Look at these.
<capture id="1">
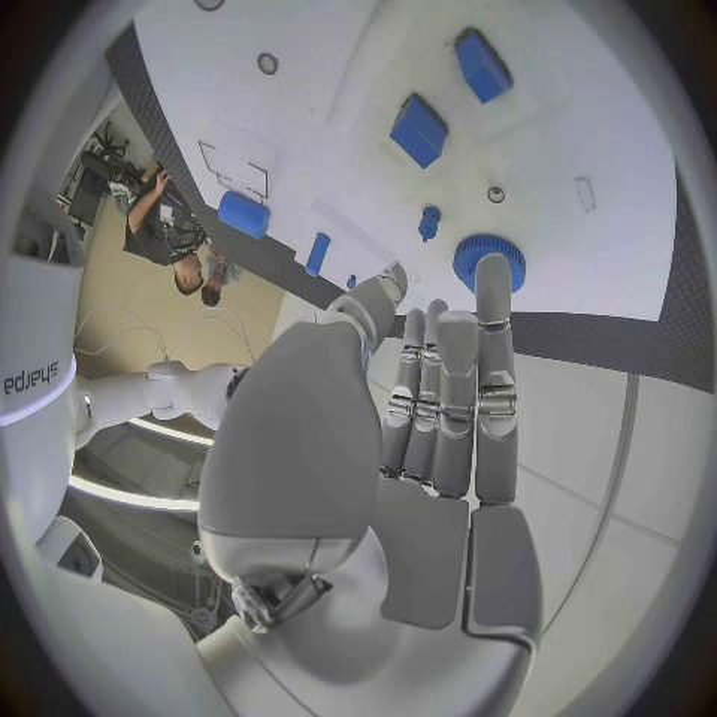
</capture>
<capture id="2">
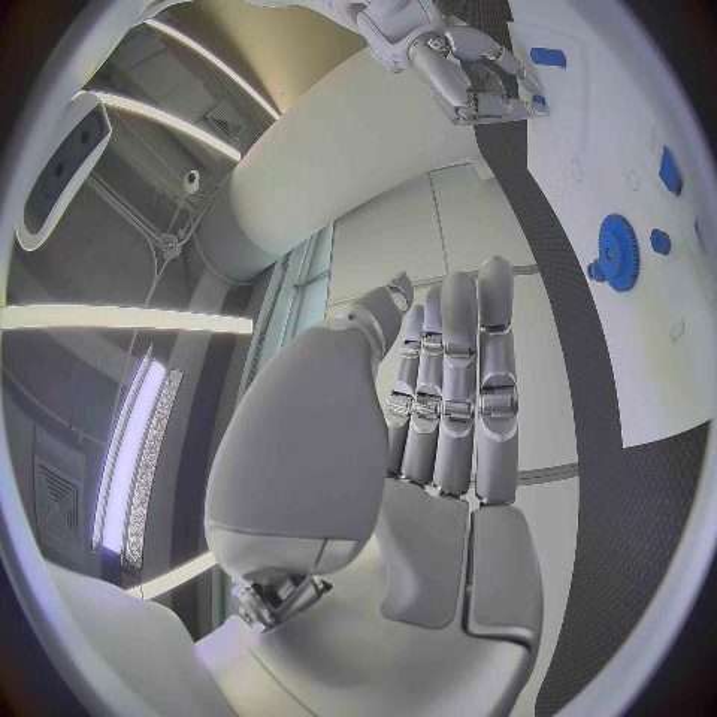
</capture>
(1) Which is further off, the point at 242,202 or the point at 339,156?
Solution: The point at 242,202
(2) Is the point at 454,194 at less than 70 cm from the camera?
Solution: No
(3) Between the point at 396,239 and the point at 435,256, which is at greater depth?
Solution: The point at 396,239
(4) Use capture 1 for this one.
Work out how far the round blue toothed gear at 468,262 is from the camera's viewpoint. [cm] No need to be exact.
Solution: ~14 cm
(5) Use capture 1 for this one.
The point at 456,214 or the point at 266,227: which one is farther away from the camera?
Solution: The point at 266,227
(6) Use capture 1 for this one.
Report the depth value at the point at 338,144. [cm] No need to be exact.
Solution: ~10 cm
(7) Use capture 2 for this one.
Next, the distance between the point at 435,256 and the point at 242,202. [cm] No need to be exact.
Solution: ~143 cm
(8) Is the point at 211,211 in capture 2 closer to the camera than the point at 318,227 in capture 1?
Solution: No
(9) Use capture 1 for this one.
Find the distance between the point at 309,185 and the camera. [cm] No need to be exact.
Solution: ~15 cm
